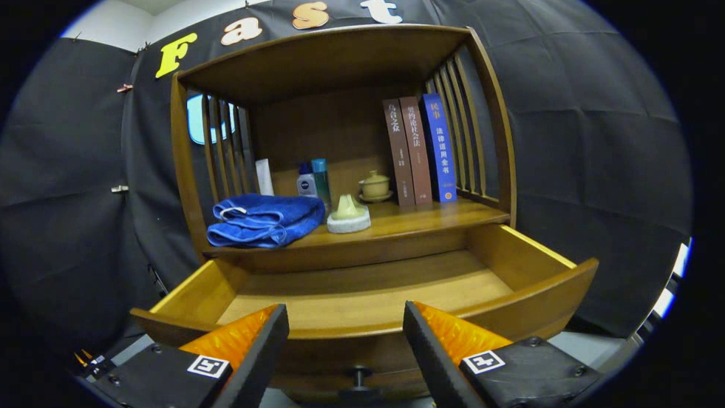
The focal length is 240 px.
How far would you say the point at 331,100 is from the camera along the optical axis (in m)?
0.626

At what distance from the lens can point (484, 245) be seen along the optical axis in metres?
0.403

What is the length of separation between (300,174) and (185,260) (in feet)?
3.215

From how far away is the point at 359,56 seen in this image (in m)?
0.399

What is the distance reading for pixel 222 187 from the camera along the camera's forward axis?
45.3 cm

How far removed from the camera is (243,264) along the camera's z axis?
17.56 inches

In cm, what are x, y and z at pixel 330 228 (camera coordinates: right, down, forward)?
(-5.2, 4.7, 39.3)

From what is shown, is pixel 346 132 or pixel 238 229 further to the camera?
pixel 346 132

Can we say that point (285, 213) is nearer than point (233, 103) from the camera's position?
Yes

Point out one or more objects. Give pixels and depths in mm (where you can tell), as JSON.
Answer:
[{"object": "lidded cup", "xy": [375, 185], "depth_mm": 580}, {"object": "knob", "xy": [358, 375]}, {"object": "folded blue towel", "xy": [264, 221], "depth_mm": 375}, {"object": "pulled-out drawer", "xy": [377, 298], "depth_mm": 363}, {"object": "worktop", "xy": [414, 223], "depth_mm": 388}]

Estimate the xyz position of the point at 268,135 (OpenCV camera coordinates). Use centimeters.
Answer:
(-27.0, -23.1, 64.3)

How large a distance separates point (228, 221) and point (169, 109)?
1035 millimetres

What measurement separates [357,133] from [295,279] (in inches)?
18.07

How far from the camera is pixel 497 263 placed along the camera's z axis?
36.1 cm

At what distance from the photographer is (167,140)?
856 millimetres

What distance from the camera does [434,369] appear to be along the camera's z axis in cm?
7.4

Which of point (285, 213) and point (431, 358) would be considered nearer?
point (431, 358)

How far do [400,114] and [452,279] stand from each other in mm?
392
